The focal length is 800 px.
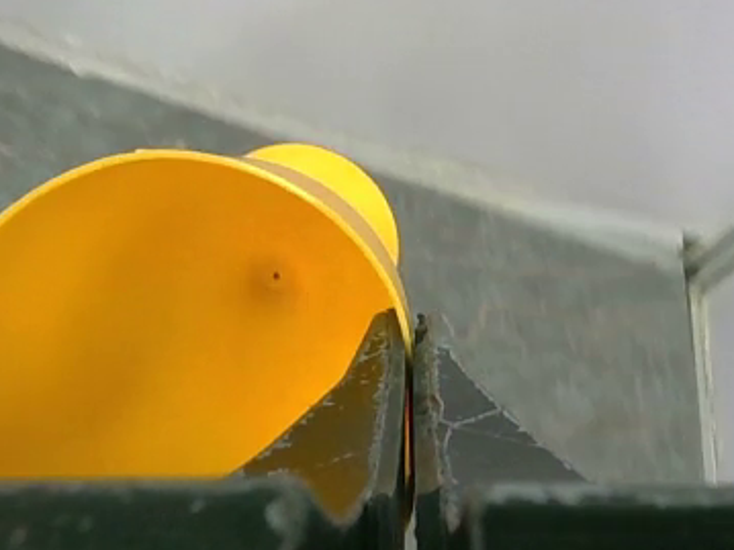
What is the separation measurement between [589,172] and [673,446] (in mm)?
249

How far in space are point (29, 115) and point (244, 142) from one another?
0.167 m

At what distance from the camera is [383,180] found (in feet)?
2.321

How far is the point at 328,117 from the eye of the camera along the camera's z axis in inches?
27.01

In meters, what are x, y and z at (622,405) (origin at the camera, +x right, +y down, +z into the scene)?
(0.216, 0.110, 0.665)

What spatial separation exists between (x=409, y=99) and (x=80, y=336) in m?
0.533

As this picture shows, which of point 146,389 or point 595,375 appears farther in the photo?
point 595,375

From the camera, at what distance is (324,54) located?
0.624 m

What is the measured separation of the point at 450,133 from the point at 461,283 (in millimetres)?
130

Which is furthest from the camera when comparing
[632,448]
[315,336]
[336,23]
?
[632,448]

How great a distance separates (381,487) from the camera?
7.5cm

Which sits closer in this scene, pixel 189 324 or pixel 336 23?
pixel 189 324

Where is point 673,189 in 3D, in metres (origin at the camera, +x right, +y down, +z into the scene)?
(0.283, -0.079, 0.716)

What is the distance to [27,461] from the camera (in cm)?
14.3

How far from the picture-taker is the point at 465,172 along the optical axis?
28.44 inches

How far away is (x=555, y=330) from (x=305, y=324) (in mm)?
536

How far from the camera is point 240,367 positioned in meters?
0.175

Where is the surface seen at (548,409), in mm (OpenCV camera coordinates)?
(148, 109, 642)

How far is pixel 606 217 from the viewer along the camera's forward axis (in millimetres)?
755

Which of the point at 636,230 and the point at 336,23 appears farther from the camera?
the point at 636,230

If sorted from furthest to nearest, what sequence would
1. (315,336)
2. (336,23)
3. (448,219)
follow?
1. (448,219)
2. (336,23)
3. (315,336)

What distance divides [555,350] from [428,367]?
0.581 m

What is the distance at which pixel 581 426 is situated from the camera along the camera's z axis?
2.110 feet
